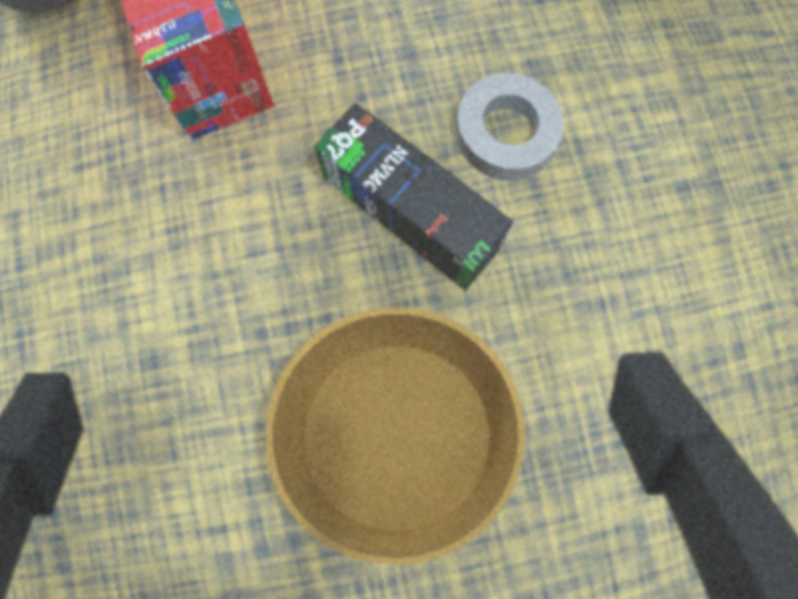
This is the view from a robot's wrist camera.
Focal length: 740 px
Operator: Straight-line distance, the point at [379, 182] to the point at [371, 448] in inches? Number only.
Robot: 5
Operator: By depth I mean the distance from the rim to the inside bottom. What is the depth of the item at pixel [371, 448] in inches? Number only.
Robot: 2
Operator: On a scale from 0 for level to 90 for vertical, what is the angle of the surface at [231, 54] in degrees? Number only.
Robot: 90
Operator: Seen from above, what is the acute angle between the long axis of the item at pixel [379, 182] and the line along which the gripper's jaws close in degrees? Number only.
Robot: 43
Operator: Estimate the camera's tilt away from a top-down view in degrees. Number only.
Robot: 12
